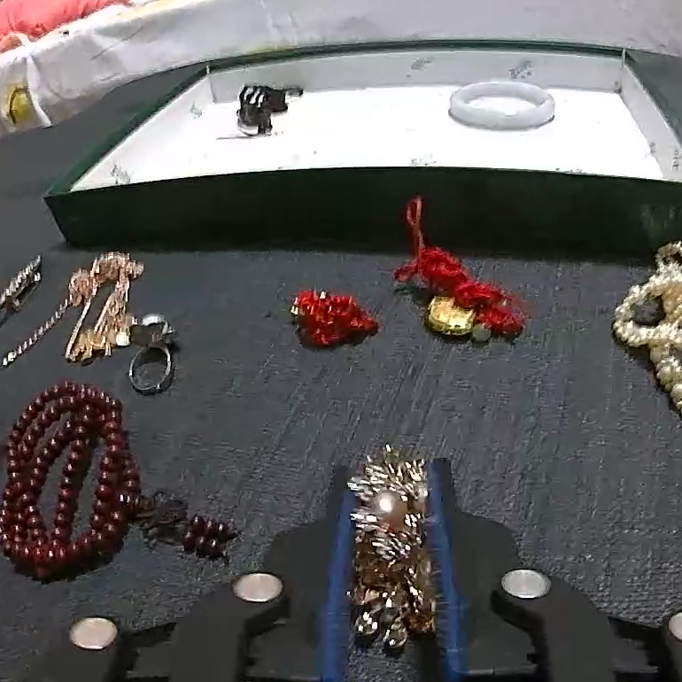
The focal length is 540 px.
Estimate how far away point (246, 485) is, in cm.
15.1
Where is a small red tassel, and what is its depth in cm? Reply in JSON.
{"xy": [328, 319], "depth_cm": 18.3}
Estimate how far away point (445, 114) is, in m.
0.32
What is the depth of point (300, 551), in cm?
8.9
